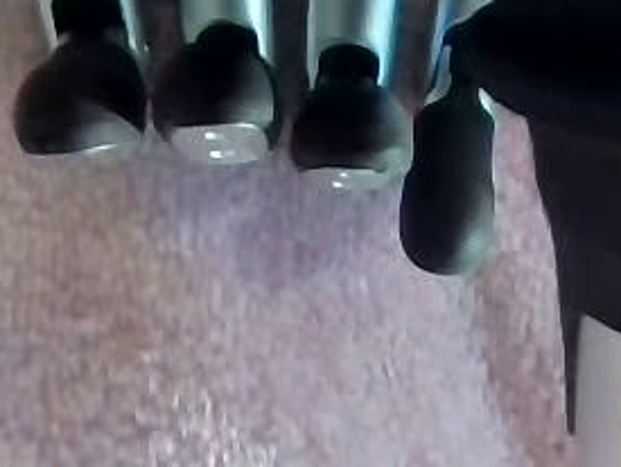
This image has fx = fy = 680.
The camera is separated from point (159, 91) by 4.4in.
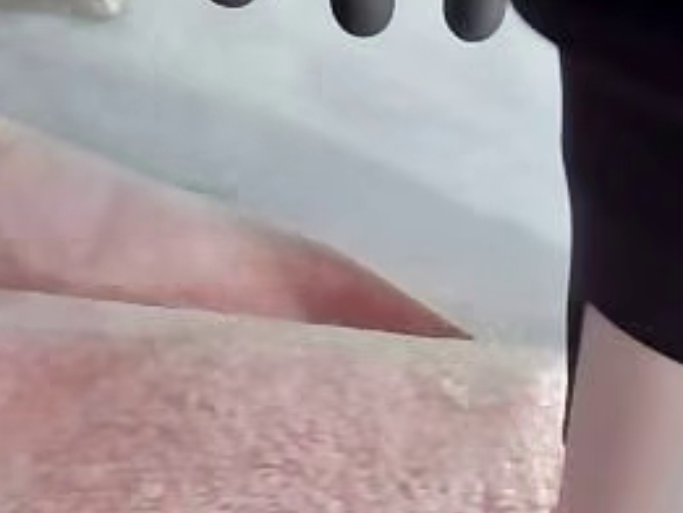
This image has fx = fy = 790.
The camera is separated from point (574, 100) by 2.4in.
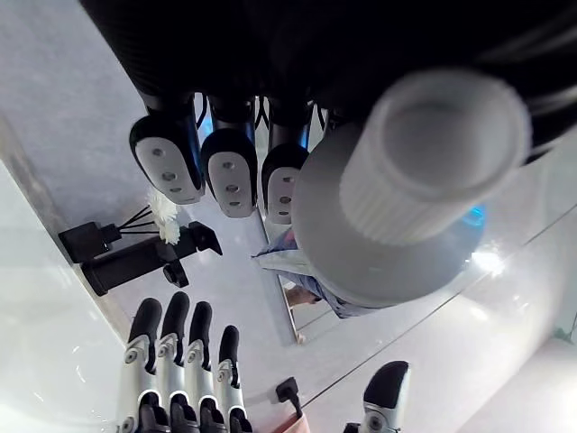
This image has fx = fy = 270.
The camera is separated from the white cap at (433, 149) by 1.8in.
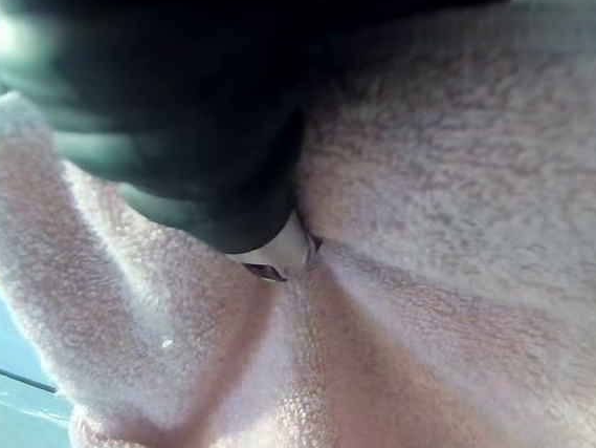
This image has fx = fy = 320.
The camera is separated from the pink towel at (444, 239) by 3.5in.
